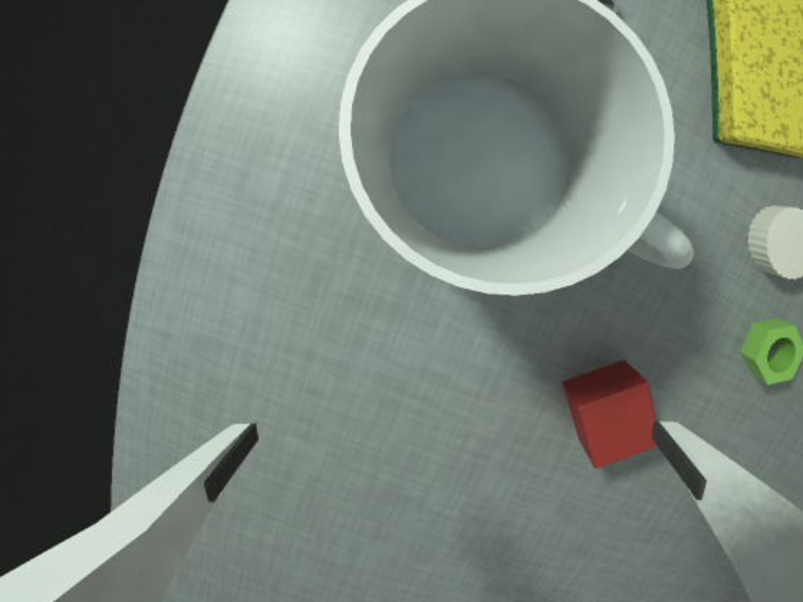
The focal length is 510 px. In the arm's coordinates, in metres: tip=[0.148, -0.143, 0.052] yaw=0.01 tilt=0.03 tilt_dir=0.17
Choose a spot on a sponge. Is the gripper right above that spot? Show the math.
Sponge: pixel (766, 72)
Where the gripper would land: (446, 307)
Gap right in the image ≈ 0.154 m
Gap up in the image ≈ 0.128 m
Image right, in the arm's axes = (cos(yaw), sin(yaw)) = (cos(0.01), sin(0.01)) = (1.000, 0.010)
Image up, in the arm's axes = (-sin(yaw), cos(yaw)) = (-0.010, 1.000)
Move = gap right · image right + gap up · image up = 0.154 · (1.000, 0.010) + 0.128 · (-0.010, 1.000) = (0.153, 0.130) m
Target = tip + move = (0.148, -0.143) + (0.153, 0.130) = (0.301, -0.013) m
Length of the move = √(0.153² + 0.130²) = 0.201 m
Lined up (within 0.02 m)? 0.201 ≥ 0.02, so no
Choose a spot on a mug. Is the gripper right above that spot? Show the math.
Mug: pixel (510, 140)
Where the gripper would land: (446, 307)
Gap right in the image ≈ 0.030 m
Gap up in the image ≈ 0.081 m
Image right, in the arm's axes = (cos(yaw), sin(yaw)) = (cos(0.01), sin(0.01)) = (1.000, 0.010)
Image up, in the arm's axes = (-sin(yaw), cos(yaw)) = (-0.010, 1.000)
Move = gap right · image right + gap up · image up = 0.030 · (1.000, 0.010) + 0.081 · (-0.010, 1.000) = (0.029, 0.081) m
Target = tip + move = (0.148, -0.143) + (0.029, 0.081) = (0.177, -0.062) m
Length of the move = √(0.029² + 0.081²) = 0.086 m
Lined up (within 0.02 m)? 0.086 ≥ 0.02, so no
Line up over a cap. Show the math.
Cap: pixel (783, 242)
Where the gripper would land: (446, 307)
Gap right in the image ≈ 0.173 m
Gap up in the image ≈ 0.043 m
Image right, in the arm's axes = (cos(yaw), sin(yaw)) = (cos(0.01), sin(0.01)) = (1.000, 0.010)
Image up, in the arm's axes = (-sin(yaw), cos(yaw)) = (-0.010, 1.000)
Move = gap right · image right + gap up · image up = 0.173 · (1.000, 0.010) + 0.043 · (-0.010, 1.000) = (0.173, 0.045) m
Target = tip + move = (0.148, -0.143) + (0.173, 0.045) = (0.321, -0.098) m
Length of the move = √(0.173² + 0.045²) = 0.179 m
Lined up before moving (within 0.02 m)? 0.179 ≥ 0.02, so no
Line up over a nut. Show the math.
Nut: pixel (608, 0)
Where the gripper would land: (446, 307)
Gap right in the image ≈ 0.078 m
Gap up in the image ≈ 0.158 m
Image right, in the arm's axes = (cos(yaw), sin(yaw)) = (cos(0.01), sin(0.01)) = (1.000, 0.010)
Image up, in the arm's axes = (-sin(yaw), cos(yaw)) = (-0.010, 1.000)
Move = gap right · image right + gap up · image up = 0.078 · (1.000, 0.010) + 0.158 · (-0.010, 1.000) = (0.076, 0.159) m
Target = tip + move = (0.148, -0.143) + (0.076, 0.159) = (0.224, 0.016) m
Length of the move = √(0.076² + 0.159²) = 0.176 m
Lined up before moving (within 0.02 m)? 0.176 ≥ 0.02, so no
